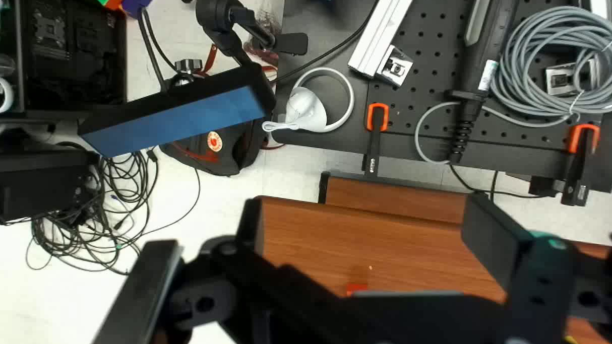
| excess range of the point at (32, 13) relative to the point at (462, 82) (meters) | 0.68 |
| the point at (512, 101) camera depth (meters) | 0.50 |
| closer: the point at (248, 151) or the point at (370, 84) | point at (370, 84) |
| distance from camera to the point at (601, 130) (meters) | 0.50 |
